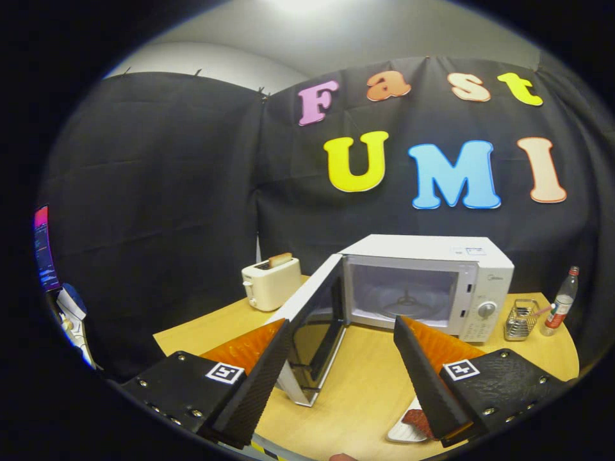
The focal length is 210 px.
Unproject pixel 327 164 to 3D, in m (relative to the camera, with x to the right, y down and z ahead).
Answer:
(0.087, -0.365, 0.956)

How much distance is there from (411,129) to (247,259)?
110.2 cm

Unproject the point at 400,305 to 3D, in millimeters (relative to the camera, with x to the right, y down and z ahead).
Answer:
(246, 234, 491)

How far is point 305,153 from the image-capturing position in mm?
1020

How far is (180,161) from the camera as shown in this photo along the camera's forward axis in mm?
819

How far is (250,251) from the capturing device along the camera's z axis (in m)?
1.157

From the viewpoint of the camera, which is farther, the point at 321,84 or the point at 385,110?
the point at 321,84

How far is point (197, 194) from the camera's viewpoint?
91.1cm

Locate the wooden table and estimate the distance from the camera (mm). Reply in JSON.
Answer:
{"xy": [368, 383], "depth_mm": 288}

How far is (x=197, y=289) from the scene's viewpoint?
2.962 feet

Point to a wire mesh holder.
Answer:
(521, 319)

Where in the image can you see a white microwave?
(439,282)

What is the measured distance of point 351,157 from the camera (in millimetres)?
884

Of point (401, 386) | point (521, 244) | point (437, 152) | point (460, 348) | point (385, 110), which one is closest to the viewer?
point (460, 348)

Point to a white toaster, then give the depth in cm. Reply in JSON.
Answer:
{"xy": [270, 282], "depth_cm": 64.5}

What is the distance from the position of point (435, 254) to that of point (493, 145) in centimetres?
59.9

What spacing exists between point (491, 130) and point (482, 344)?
2.771 feet

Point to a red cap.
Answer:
(574,271)

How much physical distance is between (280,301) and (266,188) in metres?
0.727

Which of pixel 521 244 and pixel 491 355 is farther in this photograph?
pixel 521 244

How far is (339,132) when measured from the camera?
35.84 inches

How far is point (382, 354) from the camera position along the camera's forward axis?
0.368 meters
